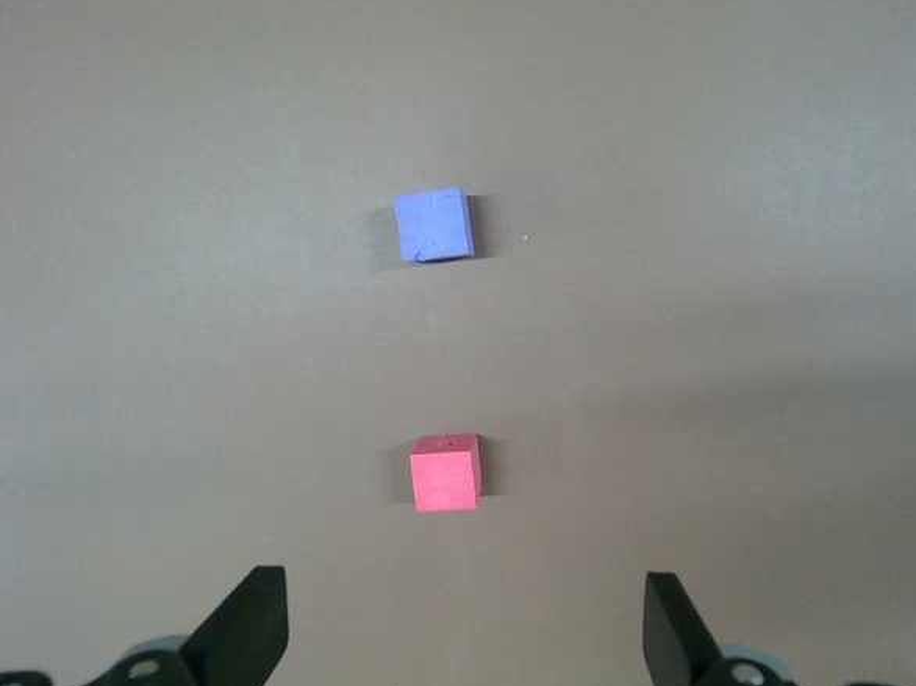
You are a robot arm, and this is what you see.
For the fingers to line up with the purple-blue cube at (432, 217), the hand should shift 5.6 cm left.
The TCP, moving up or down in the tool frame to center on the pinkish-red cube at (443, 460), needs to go 5.4 cm down.
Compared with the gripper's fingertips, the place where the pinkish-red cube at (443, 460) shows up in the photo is higher.
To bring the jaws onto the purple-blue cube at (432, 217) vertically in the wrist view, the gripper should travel 17.1 cm up.
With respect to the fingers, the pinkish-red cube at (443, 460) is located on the left.
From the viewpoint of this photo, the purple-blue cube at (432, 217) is 54.3 cm away.
